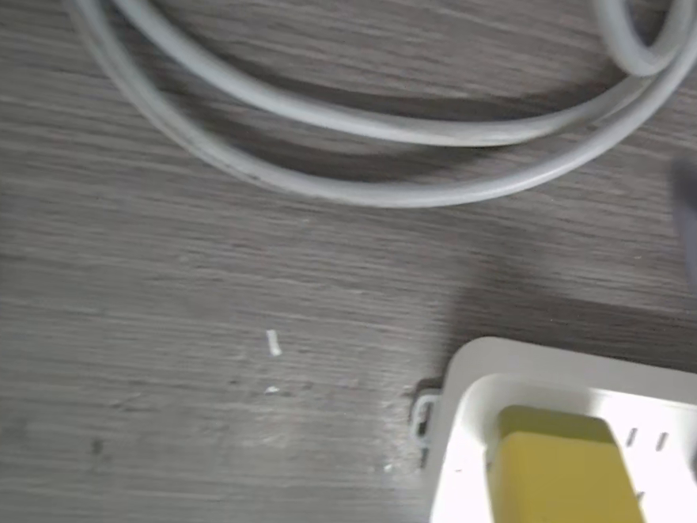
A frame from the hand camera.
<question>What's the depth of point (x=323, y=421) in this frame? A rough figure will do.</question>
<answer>around 20 cm</answer>
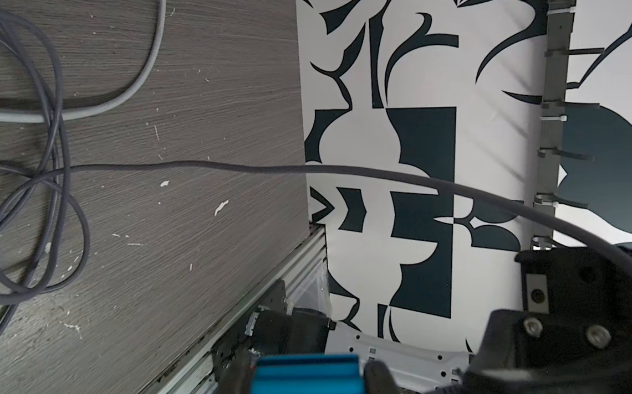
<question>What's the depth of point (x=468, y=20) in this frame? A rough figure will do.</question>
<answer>around 66 cm</answer>
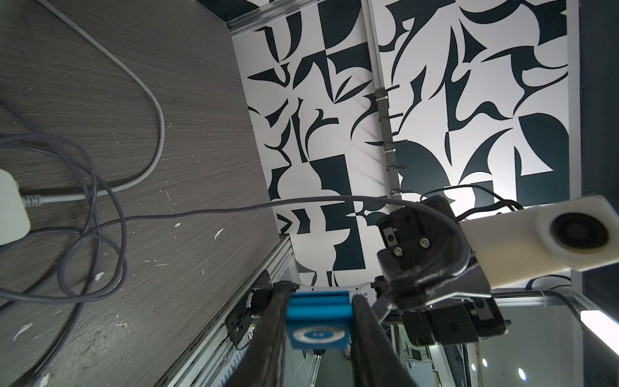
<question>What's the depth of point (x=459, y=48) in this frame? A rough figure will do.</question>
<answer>around 63 cm</answer>
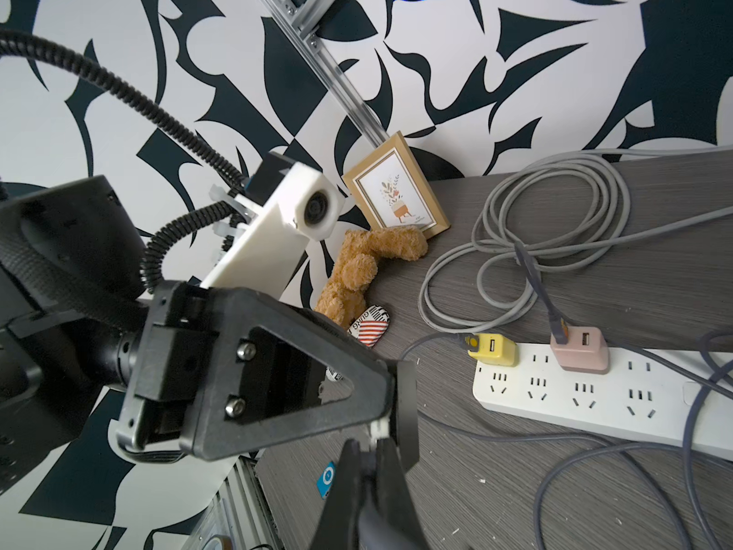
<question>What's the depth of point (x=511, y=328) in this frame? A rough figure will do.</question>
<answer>around 41 cm</answer>
